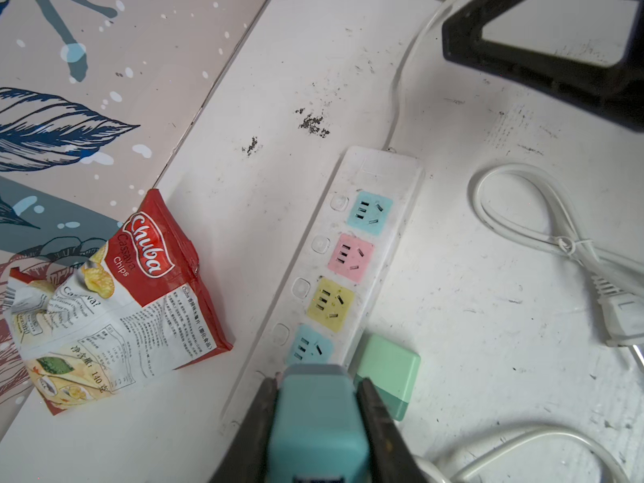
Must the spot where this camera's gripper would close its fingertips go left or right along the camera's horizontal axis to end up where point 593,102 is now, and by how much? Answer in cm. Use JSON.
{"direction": "right", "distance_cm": 9.8}

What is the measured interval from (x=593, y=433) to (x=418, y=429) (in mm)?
106

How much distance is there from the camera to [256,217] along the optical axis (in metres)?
0.331

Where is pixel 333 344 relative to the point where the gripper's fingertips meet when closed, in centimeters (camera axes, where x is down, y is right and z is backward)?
(2.9, 1.2, -12.7)

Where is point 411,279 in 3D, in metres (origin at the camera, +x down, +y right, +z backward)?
(0.032, 0.079, -0.245)

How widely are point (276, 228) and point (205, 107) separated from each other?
270mm

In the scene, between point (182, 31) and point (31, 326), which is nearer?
point (31, 326)

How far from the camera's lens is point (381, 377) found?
0.676 ft

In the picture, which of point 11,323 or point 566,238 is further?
point 11,323

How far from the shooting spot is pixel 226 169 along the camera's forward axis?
377mm

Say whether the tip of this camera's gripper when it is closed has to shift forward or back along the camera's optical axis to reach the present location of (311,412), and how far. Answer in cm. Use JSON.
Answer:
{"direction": "back", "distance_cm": 2.1}

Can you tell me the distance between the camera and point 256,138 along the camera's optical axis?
1.226ft

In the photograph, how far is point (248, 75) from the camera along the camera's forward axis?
1.391 feet

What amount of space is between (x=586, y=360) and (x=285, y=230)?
26.6cm

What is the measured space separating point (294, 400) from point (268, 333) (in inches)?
6.89

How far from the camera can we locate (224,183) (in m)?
0.370

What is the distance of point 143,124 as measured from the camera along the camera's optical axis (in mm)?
421

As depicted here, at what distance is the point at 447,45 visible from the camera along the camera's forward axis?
118 millimetres

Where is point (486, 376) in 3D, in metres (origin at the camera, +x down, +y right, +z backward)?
(0.094, 0.122, -0.206)

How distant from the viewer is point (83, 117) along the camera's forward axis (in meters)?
0.363

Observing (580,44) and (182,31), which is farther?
(182,31)

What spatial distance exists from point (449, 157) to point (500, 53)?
16.6 cm

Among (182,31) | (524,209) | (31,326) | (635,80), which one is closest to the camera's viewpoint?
(635,80)

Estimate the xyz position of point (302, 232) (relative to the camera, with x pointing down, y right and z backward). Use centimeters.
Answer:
(-1.0, -2.2, -30.1)

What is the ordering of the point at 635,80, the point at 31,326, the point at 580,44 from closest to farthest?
1. the point at 635,80
2. the point at 580,44
3. the point at 31,326

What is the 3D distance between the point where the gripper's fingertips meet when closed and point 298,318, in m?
0.147

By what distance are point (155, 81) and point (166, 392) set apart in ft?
1.367
